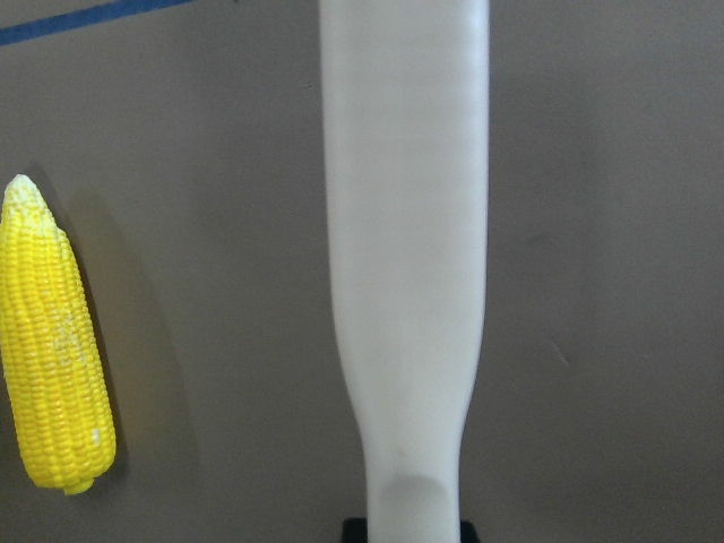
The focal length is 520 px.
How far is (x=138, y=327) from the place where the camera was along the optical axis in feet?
1.099

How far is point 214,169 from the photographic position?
12.45 inches

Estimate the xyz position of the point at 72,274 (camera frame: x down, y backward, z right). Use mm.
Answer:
(3, -315, -175)

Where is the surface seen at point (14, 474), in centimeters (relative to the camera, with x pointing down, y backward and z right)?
(14.2, -35.9, -24.1)

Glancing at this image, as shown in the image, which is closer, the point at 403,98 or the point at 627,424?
the point at 403,98

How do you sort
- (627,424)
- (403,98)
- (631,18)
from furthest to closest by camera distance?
(627,424) → (631,18) → (403,98)

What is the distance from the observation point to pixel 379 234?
11.2 centimetres

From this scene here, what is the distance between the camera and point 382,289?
0.369ft

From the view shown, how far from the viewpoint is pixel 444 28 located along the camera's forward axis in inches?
4.25

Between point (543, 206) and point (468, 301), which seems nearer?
point (468, 301)

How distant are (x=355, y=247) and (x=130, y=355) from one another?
27.6cm

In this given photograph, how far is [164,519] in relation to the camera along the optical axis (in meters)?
0.349

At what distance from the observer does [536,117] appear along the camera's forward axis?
0.947 ft

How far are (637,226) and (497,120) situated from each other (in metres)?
0.097

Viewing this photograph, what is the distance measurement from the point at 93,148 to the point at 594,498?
14.58 inches

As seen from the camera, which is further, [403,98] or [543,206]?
[543,206]

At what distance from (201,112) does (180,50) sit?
0.038m

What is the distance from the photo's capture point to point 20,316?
0.294m

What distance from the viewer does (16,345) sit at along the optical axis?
29.5cm

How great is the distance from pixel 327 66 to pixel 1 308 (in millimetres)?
277

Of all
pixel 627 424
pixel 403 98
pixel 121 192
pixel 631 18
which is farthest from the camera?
pixel 121 192

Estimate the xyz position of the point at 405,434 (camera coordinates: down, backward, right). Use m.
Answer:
(0.036, -0.115, 0.009)
